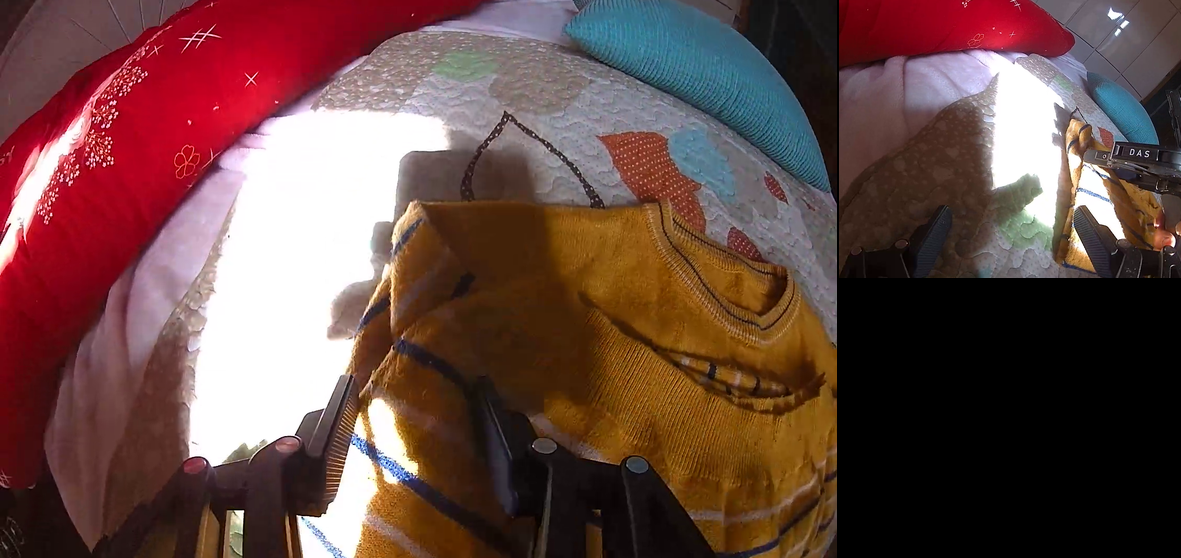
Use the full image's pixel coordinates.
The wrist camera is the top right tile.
please estimate depth for the surface at (1144, 79) -> approximately 62.4 in
please estimate depth for the surface at (981, 148) -> approximately 6.8 in
please estimate depth for the surface at (980, 159) -> approximately 6.5 in
please estimate depth for the surface at (873, 140) -> approximately 4.5 in
